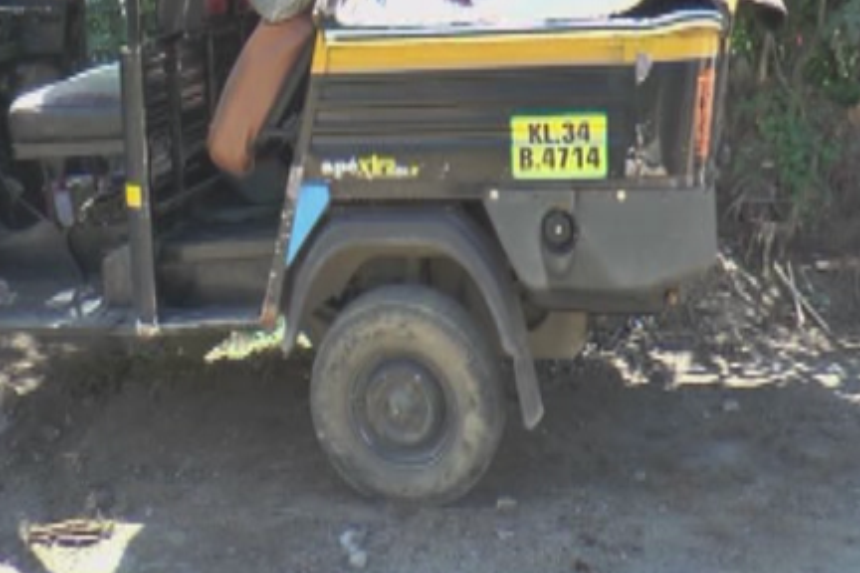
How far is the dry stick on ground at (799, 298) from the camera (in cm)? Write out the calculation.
Edges: (783, 264), (827, 335)
True span ≈ 34.0 cm
Span in the image = √((827 − 783)² + (335 − 264)²) = 84 px
Focal length ≈ 1630 px
Distance = focal length × true span ÷ span in the image = 1630 × 34.0 ÷ 84 = 659.8 cm
